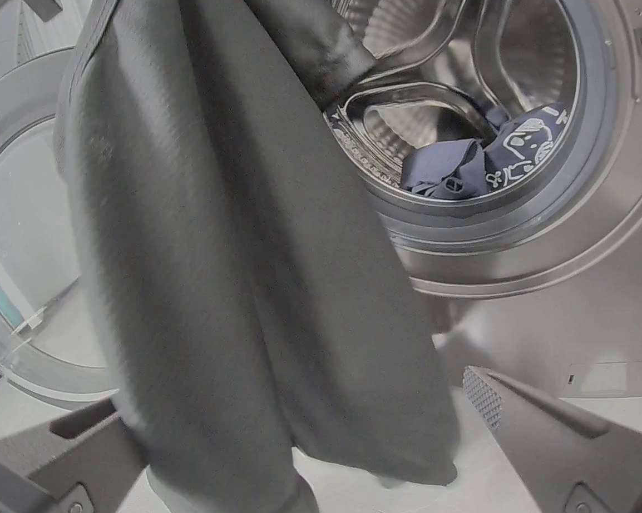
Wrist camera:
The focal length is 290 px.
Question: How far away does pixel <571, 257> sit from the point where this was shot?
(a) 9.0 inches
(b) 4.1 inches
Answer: a

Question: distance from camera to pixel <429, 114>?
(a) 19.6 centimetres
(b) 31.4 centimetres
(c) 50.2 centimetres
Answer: c

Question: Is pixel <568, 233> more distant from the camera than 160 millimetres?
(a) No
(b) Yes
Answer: b

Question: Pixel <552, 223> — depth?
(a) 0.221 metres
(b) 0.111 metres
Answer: a

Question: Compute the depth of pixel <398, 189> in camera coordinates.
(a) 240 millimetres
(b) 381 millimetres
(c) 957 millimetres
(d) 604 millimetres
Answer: b

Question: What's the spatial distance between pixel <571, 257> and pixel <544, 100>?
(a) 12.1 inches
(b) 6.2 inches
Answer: a

